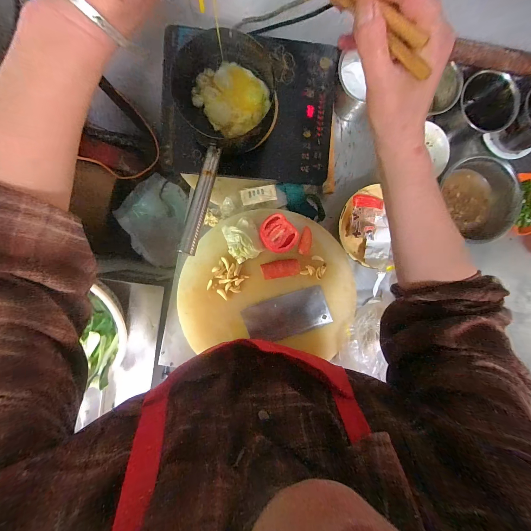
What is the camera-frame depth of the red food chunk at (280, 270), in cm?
51.5
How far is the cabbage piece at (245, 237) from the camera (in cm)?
51.3
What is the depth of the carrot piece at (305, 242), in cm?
53.0
